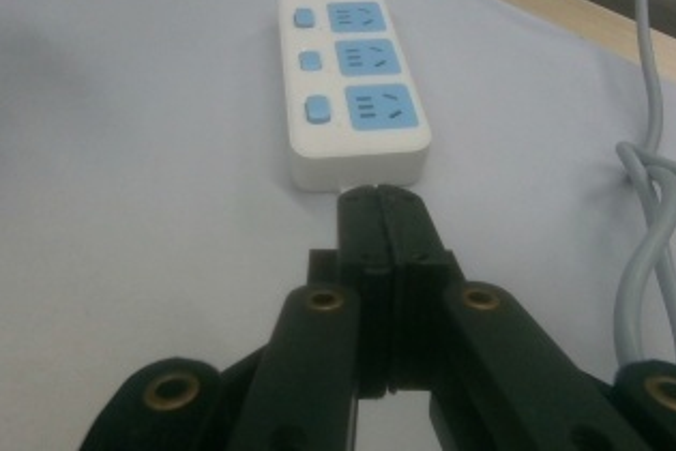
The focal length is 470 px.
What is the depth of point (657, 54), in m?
0.355
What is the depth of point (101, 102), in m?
0.279
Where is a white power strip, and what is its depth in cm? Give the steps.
Pixel: (359, 125)
Edge pixels: (286, 88), (411, 78)
Size in pixels = sqrt((411 - 286)^2 + (88 - 78)^2) = 125 px
True size ≈ 6.8 cm
Depth = focal length * true size / size in pixels = 470 * 6.8 / 125 = 25.6 cm
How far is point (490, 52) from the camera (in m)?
0.322
